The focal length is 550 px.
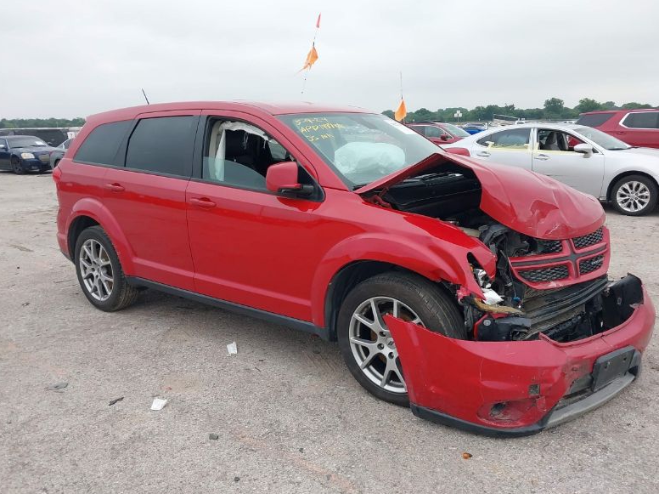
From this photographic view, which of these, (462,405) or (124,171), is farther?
(124,171)

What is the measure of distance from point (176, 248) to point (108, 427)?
1458 millimetres

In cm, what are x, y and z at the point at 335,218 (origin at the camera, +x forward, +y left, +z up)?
(322, -4, 16)

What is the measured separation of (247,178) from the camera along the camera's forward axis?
3736 mm

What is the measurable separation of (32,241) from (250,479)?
709 cm

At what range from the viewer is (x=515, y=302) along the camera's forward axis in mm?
2931

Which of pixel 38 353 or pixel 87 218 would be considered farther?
pixel 87 218

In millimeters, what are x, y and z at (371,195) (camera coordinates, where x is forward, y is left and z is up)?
(3240, -250, 302)

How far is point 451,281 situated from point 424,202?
0.87m

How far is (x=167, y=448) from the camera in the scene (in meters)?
2.85

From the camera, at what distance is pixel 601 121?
41.5 ft

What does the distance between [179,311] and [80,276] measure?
1.03m

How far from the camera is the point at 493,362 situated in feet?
8.43

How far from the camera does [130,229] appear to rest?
14.6ft

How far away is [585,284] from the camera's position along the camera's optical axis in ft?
10.6

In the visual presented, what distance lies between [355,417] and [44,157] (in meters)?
21.5

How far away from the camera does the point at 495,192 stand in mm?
3031

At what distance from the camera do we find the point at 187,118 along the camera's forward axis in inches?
163

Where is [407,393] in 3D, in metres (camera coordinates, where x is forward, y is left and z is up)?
(3.04, -0.44, -0.82)

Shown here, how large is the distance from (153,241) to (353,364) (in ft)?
6.51

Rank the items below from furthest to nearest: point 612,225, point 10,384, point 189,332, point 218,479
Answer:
point 612,225
point 189,332
point 10,384
point 218,479

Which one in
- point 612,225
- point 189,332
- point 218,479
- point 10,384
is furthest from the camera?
point 612,225
